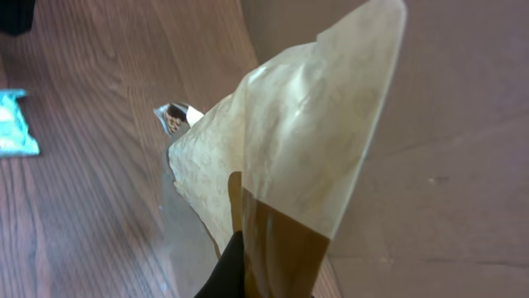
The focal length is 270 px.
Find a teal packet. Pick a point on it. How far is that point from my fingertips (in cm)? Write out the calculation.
Where the fingertips would meet: pixel (261, 246), depth ≈ 9.5 cm
Teal packet: pixel (19, 145), depth ≈ 28.1 cm
Ahead = object depth − fingertip depth = 28.1 − 9.5 = 18.6 cm
Right of the fingertips ≈ -25.7 cm
Down from the fingertips ≈ -3.8 cm
Distance = √(ahead² + right² + down²) = √(18.6² + (-25.7)² + (-3.8)²) = 32.0 cm
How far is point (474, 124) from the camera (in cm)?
27.4
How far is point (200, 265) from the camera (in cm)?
36.3
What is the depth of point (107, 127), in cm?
35.6
